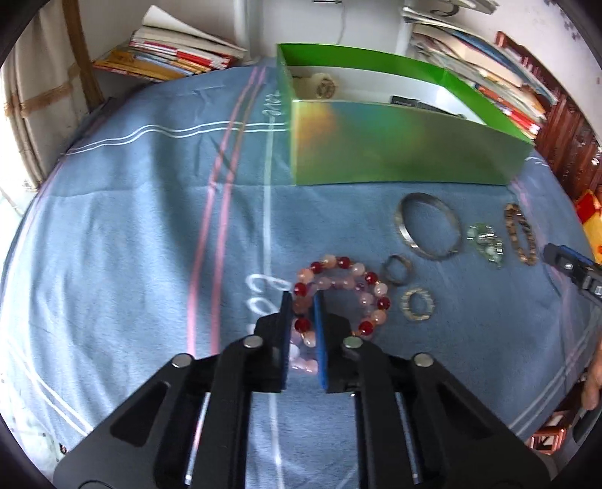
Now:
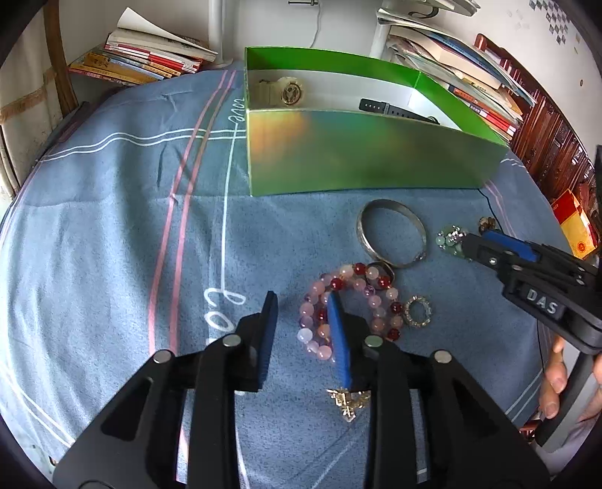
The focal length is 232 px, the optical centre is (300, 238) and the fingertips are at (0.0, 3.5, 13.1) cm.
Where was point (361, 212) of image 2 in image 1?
[399, 204]
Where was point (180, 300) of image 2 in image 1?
[222, 286]
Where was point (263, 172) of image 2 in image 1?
[304, 162]
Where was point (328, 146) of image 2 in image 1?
[364, 139]
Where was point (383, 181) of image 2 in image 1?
[417, 174]
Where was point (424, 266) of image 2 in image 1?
[458, 257]
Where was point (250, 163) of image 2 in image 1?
[292, 153]
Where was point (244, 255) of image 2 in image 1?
[289, 242]
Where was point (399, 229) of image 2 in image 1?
[435, 221]
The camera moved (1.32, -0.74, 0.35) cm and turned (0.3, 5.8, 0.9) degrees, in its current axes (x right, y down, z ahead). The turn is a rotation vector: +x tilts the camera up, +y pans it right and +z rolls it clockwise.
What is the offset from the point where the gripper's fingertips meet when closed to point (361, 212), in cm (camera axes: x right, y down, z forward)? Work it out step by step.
Same point in image 1: (399, 204)
Lens distortion: too large to triangulate
Estimated depth ~ 16.8 cm
Right of the camera = (x - centre x) * depth / focal length = (361 - 300) * 16.8 / 232 = 4.4 cm
Down from the camera = (y - centre y) * depth / focal length = (212 - 238) * 16.8 / 232 = -1.9 cm
Offset = (right, down, depth) - fingertips = (4.4, -1.9, 16.8) - (0.0, 3.5, 13.1) = (4.4, -5.4, 3.7) cm
Would the fingertips close on that exact spot? no
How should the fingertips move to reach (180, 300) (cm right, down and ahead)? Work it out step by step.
Same point in image 1: (222, 286)
Lens distortion: too large to triangulate
Estimated depth ~ 12.4 cm
Right of the camera ~ -7.3 cm
Down from the camera ~ 3.8 cm
Offset = (right, down, depth) - fingertips = (-7.3, 3.8, 12.4) - (0.0, 3.5, 13.1) = (-7.3, 0.3, -0.7) cm
Would the fingertips close on that exact spot? no
